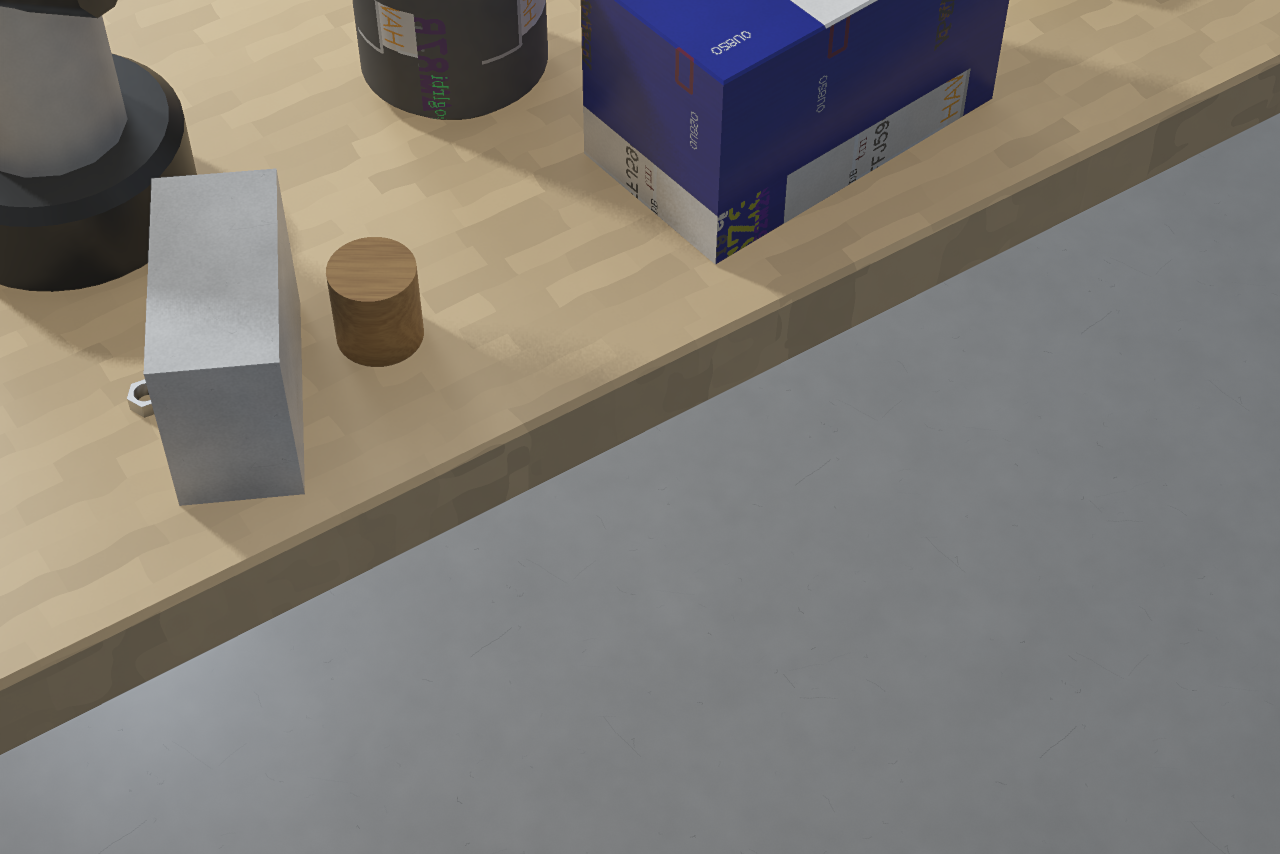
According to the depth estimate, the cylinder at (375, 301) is 58.7 cm from the camera.
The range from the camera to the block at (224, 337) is 54.1 cm.
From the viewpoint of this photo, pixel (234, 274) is 55.6 cm away.
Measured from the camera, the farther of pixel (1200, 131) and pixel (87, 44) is pixel (1200, 131).
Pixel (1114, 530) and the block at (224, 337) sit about 112.4 cm from each other.
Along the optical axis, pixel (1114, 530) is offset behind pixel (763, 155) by 94.5 cm.
